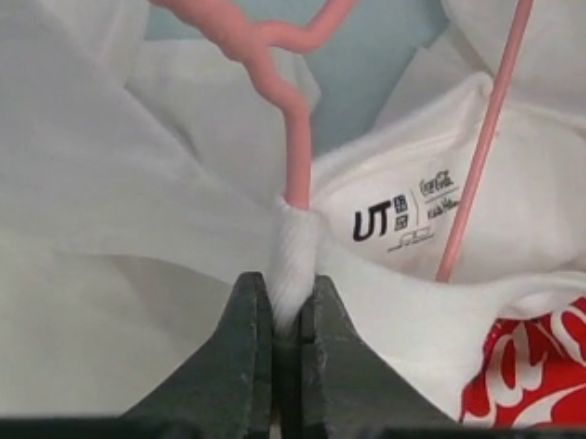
* **camera range to point x=66, y=320:** 277mm
* **3D dist the collar at pixel x=293, y=291 to point x=201, y=367:** 34mm
* **label pixel:** x=378, y=216
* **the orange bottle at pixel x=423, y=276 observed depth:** Orange bottle not found
